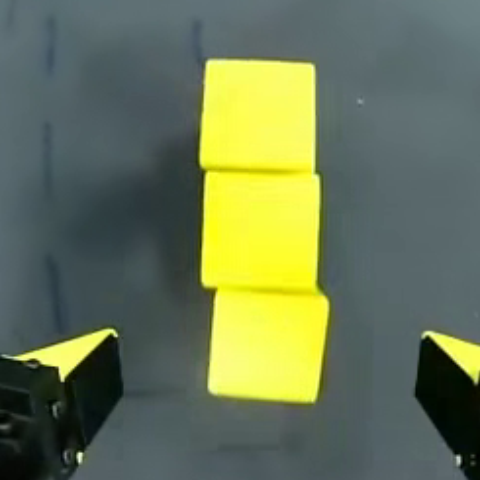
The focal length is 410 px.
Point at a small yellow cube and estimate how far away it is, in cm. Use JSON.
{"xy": [259, 222], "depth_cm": 10.7}
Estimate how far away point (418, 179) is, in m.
0.201
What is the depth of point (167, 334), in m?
0.189
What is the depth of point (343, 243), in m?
0.196
